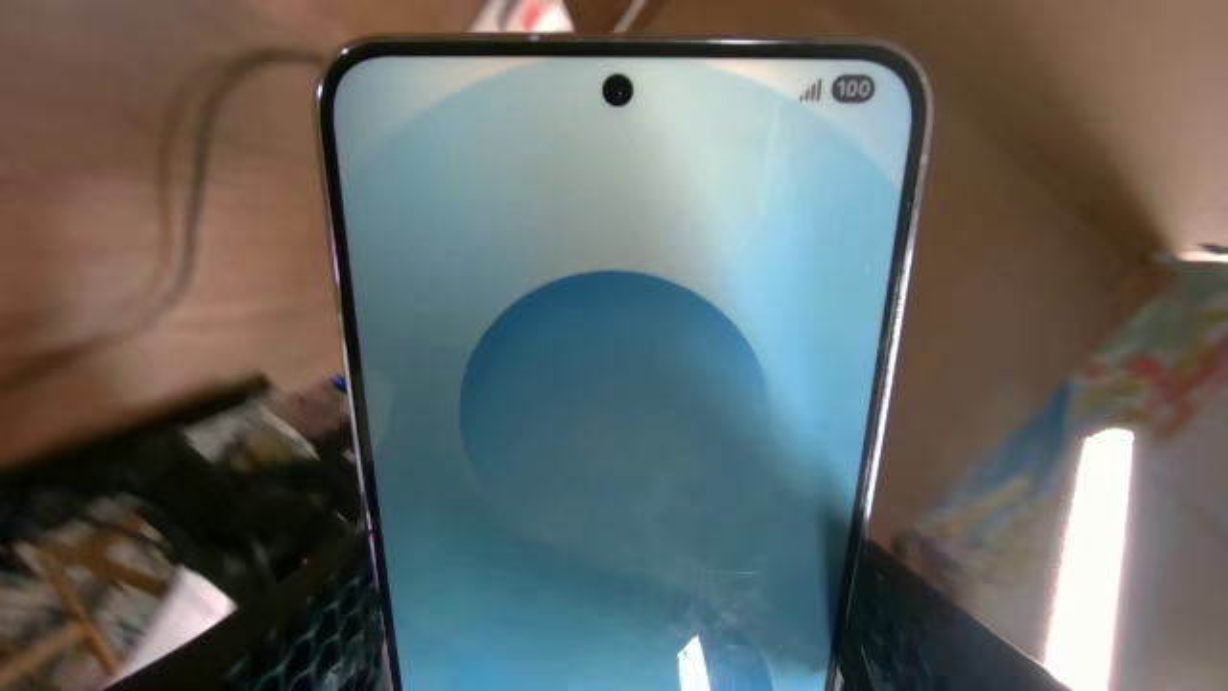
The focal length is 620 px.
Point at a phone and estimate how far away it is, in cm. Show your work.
Location: (624, 204)
Edges: (348, 363), (891, 363)
Apparent size = 891 - 348 = 543 px
Real size ≈ 7.2 cm
Depth = focal length × real size / apparent size = 620 × 7.2 / 543 = 8.2 cm
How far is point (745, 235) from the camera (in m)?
0.077
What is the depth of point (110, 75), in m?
0.280
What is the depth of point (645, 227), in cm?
7.7
